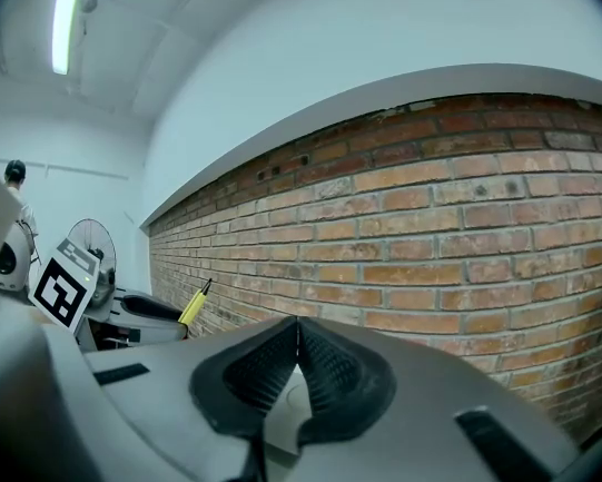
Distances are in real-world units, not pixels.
> How far are the point at 297,89 and the point at 250,120 from each other?
0.172 metres
> How far are the point at 186,311 and the point at 178,228 from each other?
1.158 metres
> How far are the point at 298,350 and the point at 420,89 from each other?
0.488 metres
> Please tell me whether the point at 420,89 or the point at 297,89 is farther from the camera.
The point at 297,89
> Range to the point at 299,166?
0.498 metres
